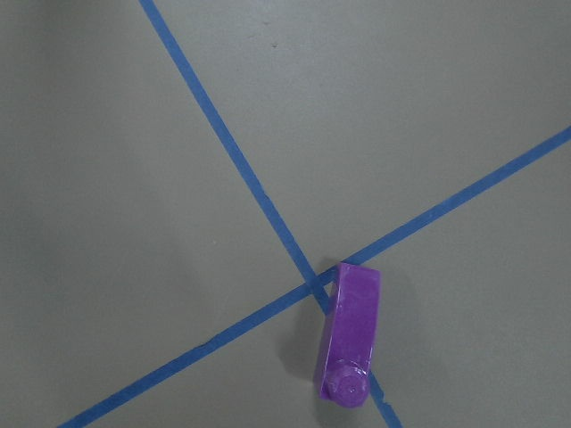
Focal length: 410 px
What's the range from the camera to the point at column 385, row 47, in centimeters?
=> It's 34.9 centimeters away.
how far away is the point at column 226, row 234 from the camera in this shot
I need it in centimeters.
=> 32.8 centimeters.
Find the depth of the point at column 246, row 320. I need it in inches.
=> I'd estimate 12.7 inches.
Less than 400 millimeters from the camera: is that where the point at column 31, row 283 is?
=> yes
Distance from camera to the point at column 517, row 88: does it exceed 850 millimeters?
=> no
